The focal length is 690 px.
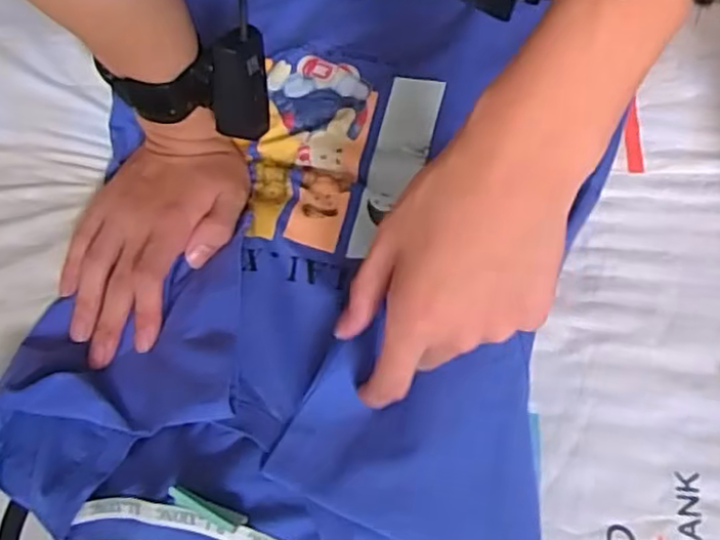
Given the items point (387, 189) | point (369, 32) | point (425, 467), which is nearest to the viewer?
point (425, 467)

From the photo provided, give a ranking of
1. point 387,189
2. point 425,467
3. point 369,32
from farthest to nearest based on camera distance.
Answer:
point 369,32, point 387,189, point 425,467

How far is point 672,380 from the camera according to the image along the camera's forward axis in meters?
0.441

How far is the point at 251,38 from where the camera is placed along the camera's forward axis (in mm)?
426

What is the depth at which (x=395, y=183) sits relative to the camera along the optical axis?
1.608ft

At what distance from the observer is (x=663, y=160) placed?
49.4 cm

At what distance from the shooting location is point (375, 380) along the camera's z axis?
0.358 meters

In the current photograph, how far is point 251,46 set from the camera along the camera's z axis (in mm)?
427

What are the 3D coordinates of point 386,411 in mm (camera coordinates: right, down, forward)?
(15, 82, 400)

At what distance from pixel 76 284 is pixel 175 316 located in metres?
0.075

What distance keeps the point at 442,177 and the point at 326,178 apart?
165 millimetres

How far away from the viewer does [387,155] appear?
49.5cm

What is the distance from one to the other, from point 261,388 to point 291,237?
0.344ft

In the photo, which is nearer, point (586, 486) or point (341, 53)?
point (586, 486)

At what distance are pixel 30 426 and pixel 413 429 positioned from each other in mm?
228

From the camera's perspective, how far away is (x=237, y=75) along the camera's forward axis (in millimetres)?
429

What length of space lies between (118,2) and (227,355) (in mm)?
206

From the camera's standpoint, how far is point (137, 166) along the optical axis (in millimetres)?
504

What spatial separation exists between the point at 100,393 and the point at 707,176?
0.430 metres

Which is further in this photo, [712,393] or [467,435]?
[712,393]

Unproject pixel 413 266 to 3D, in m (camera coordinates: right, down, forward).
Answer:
(0.026, -0.001, 0.337)

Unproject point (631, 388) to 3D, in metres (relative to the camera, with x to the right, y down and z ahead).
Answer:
(0.170, 0.075, 0.438)

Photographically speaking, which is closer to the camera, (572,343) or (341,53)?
(572,343)
